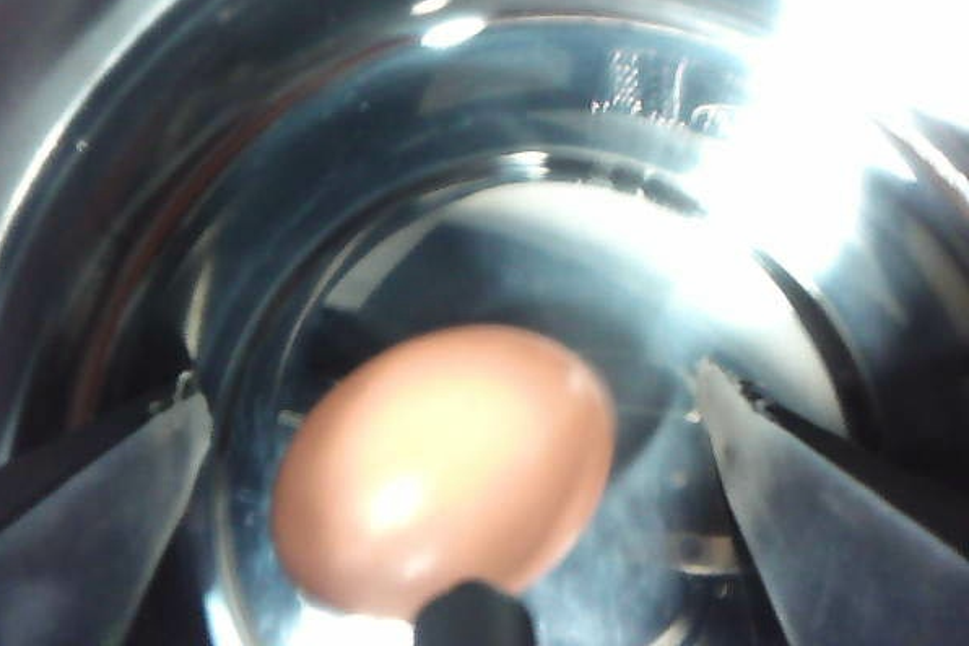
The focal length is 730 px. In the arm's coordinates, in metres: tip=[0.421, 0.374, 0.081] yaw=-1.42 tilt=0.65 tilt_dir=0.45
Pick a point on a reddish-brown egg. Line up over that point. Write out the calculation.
Reddish-brown egg: pixel (444, 464)
Where the gripper would land: (461, 395)
Gap right in the picture ≈ 0.003 m
Gap up in the picture ≈ -0.011 m
Picture right, in the arm's axes = (cos(yaw), sin(yaw)) = (cos(-1.42), sin(-1.42)) = (0.150, -0.989)
Picture up, in the arm's axes = (-sin(yaw), cos(yaw)) = (0.989, 0.150)
Move = gap right × picture right + gap up × picture up = 0.003 × (0.150, -0.989) + (-0.011) × (0.989, 0.150) = (-0.010, -0.005) m
Goal = tip + move = (0.421, 0.374) + (-0.010, -0.005) = (0.411, 0.369) m
Distance to move = √((-0.010)² + (-0.005)²) = 0.011 m
Lined up to begin with (within 0.02 m)? 0.011 < 0.02, so yes
